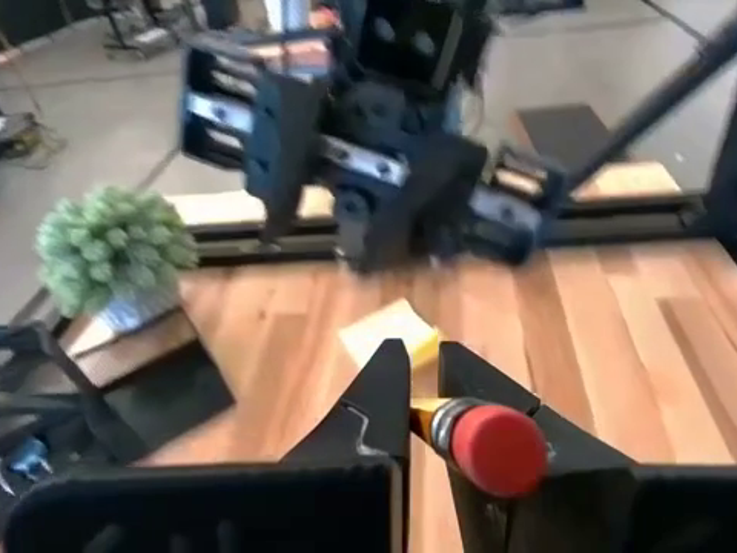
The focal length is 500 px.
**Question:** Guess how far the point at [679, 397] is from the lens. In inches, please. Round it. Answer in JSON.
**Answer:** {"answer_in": 15}

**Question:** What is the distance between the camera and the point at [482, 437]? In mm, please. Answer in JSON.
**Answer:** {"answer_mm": 62}

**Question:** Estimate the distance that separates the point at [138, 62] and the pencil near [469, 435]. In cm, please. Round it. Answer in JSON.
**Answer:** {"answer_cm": 608}

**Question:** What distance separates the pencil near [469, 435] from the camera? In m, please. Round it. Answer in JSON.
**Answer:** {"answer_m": 0.06}

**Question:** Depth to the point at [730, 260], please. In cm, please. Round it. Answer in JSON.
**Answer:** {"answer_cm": 50}

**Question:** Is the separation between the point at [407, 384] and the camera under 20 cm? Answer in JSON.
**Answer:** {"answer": true}

